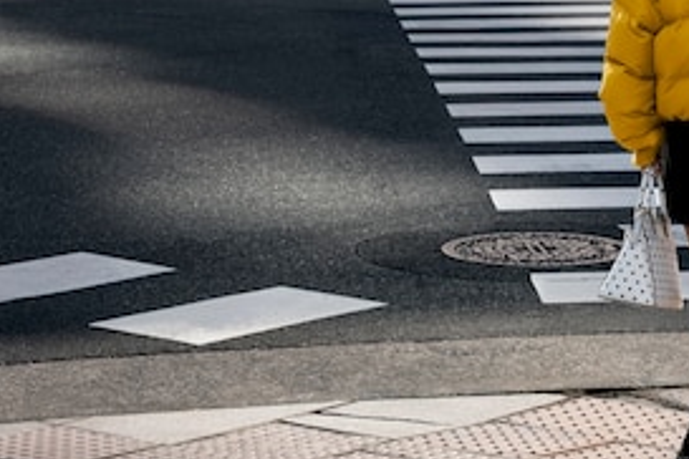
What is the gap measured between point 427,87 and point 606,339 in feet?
25.7

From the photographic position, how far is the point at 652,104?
22.5 ft

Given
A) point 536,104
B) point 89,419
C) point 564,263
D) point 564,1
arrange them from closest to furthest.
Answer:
1. point 89,419
2. point 564,263
3. point 536,104
4. point 564,1

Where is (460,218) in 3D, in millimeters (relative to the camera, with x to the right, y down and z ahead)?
(483, -47, 11990)

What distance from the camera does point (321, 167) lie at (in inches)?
533

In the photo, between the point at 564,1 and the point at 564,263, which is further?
the point at 564,1

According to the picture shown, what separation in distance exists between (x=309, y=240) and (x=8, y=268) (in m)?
1.24

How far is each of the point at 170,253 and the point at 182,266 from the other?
1.02 ft

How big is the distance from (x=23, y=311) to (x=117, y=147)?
14.3 ft

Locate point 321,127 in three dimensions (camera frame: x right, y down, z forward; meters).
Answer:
(-0.12, -0.53, 15.03)

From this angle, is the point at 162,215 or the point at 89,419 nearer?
the point at 89,419

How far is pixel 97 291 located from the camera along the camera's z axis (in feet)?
34.2

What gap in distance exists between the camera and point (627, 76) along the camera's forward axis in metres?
6.82

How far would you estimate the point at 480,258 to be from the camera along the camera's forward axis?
10.9m

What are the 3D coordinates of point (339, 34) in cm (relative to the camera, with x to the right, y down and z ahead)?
(-4, -137, 2021)

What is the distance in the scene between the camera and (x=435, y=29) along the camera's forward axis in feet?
68.3

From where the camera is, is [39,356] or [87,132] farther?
[87,132]

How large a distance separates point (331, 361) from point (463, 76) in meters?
8.77

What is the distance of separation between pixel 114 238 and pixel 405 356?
9.23 ft

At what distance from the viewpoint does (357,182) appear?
13.0 metres

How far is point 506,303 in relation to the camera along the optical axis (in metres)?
10.0

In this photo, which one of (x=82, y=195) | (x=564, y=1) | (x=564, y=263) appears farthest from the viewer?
(x=564, y=1)

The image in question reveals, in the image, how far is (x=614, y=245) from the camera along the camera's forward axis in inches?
441
